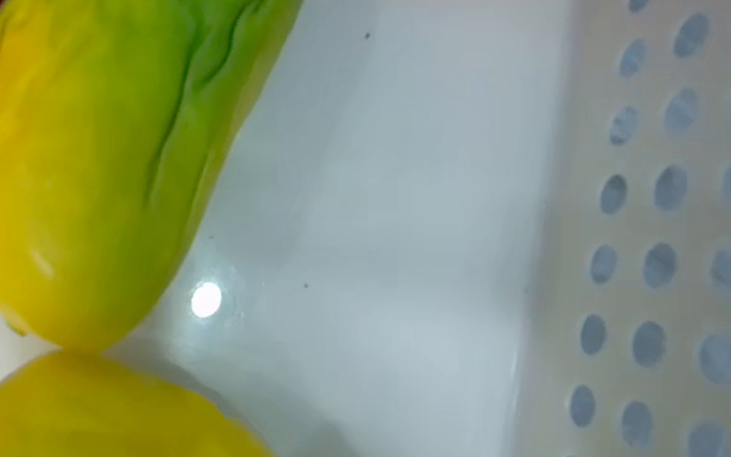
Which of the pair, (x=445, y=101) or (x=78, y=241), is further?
(x=445, y=101)

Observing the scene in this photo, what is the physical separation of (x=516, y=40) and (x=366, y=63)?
3.8 centimetres

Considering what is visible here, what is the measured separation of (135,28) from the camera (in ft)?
0.35

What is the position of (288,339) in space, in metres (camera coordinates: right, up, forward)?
(-0.020, -0.025, 0.156)

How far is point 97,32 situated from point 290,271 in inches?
2.85

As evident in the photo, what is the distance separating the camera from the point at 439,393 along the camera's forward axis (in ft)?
0.55

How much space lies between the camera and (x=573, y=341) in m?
0.16

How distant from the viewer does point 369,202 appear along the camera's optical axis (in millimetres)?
163

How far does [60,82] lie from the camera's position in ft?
0.33

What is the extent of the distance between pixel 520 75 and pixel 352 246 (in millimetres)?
59

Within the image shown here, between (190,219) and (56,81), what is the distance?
34 mm

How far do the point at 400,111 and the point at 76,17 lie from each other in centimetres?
8.6

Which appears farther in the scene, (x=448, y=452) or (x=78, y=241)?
(x=448, y=452)

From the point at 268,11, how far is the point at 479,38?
6.8 centimetres

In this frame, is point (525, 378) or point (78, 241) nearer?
point (78, 241)

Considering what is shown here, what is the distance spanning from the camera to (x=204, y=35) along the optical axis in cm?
11.5

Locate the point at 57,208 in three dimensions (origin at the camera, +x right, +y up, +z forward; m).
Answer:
(-0.053, 0.003, 0.101)

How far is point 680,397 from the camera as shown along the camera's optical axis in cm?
13.3

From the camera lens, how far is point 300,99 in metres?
0.16

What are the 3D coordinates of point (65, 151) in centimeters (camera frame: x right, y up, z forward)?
(-5.2, 1.3, 10.2)

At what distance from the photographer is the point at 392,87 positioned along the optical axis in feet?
0.54
